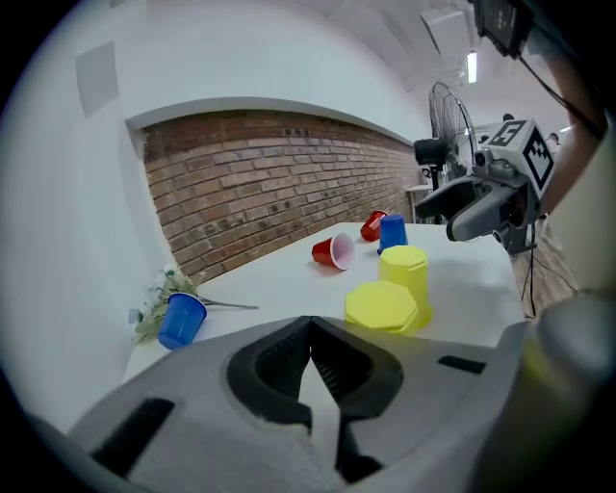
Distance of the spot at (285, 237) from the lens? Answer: I'd say 77.0 centimeters.
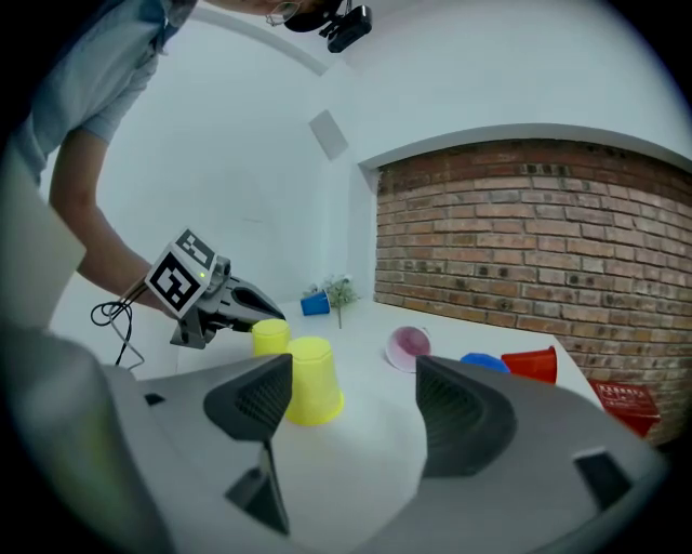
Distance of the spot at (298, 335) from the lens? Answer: I'd say 33.2 centimeters.
